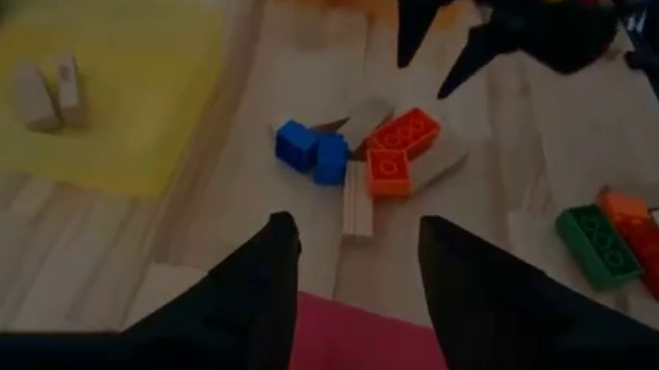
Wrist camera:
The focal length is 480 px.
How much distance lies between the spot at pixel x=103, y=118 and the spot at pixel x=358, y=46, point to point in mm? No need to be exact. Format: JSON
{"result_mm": 274}
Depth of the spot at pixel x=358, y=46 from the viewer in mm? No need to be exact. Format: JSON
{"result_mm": 525}
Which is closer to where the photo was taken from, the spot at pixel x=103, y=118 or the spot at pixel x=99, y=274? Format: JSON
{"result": "spot at pixel x=99, y=274"}
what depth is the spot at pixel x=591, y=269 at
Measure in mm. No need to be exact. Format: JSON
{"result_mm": 377}
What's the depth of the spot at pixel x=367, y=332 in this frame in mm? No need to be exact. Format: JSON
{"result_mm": 325}
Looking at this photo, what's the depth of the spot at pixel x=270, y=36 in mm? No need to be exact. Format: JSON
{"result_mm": 517}
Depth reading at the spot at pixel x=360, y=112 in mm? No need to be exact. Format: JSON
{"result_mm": 445}
